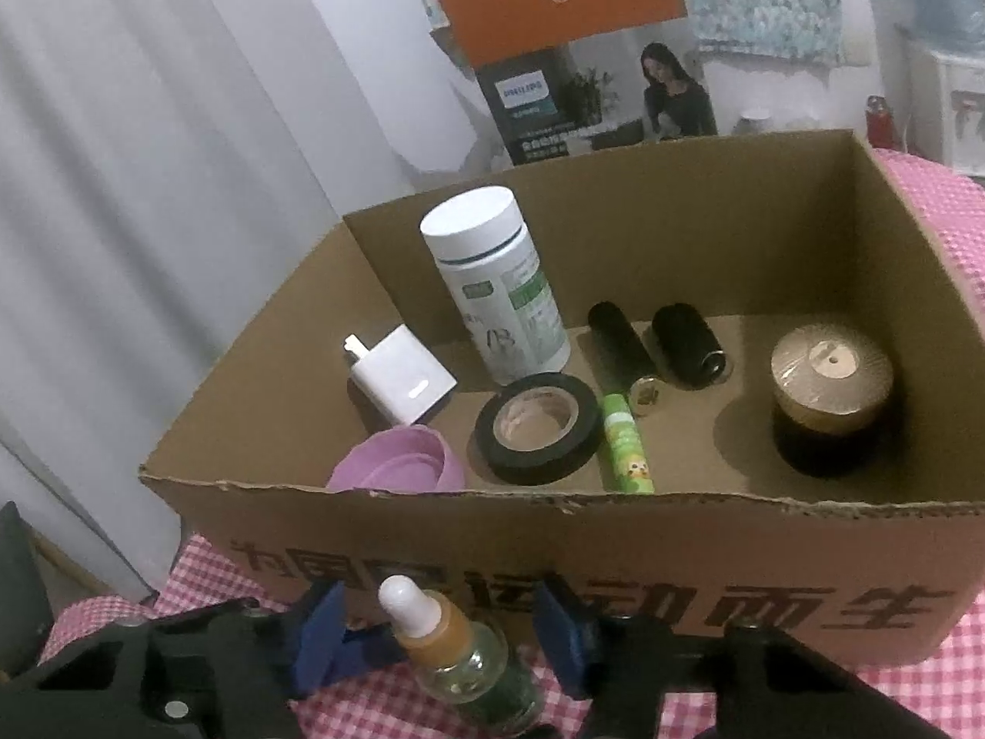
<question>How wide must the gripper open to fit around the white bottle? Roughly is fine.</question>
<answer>47 millimetres</answer>
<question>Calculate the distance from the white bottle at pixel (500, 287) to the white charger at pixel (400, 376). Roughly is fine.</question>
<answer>75 millimetres</answer>
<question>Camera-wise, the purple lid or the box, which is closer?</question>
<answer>the box</answer>
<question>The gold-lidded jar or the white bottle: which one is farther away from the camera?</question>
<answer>the white bottle</answer>
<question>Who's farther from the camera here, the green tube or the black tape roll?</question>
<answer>the black tape roll</answer>
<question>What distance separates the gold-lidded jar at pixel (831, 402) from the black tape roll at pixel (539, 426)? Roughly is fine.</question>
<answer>145 millimetres</answer>
